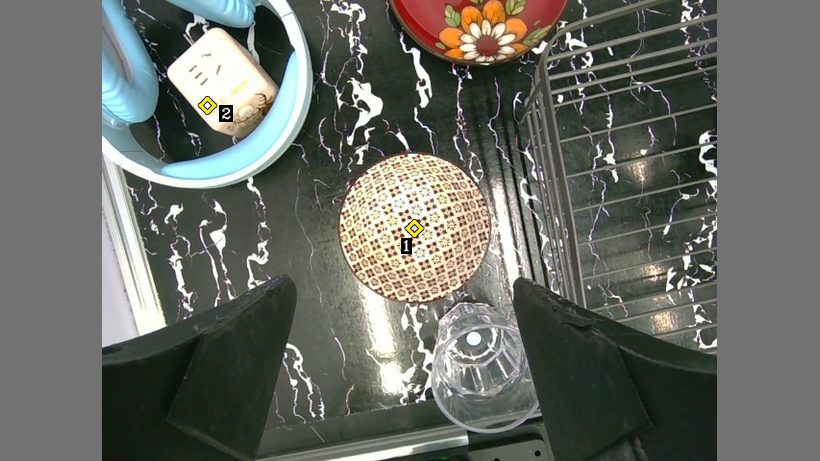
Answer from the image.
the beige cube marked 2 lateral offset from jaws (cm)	left: 15
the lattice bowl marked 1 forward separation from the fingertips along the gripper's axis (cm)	9
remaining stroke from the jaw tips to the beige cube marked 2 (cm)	17
